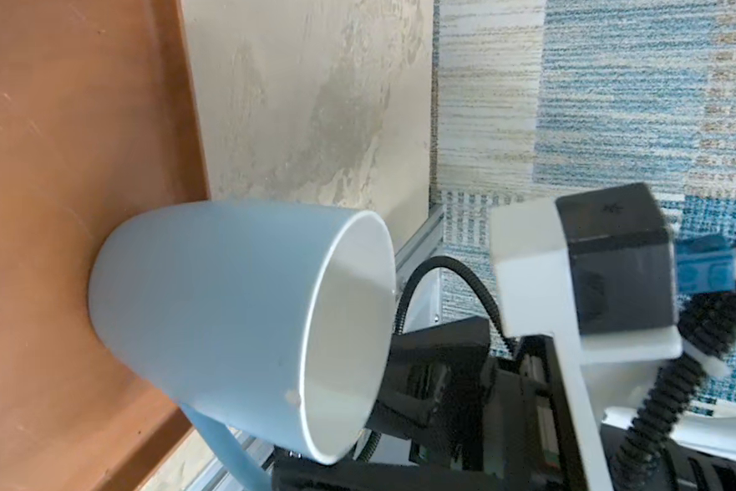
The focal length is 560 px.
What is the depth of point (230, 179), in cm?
30.4
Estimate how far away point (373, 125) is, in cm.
47.0
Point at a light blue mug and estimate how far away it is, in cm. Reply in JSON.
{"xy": [231, 326], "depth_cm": 18.1}
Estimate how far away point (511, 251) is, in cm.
16.0
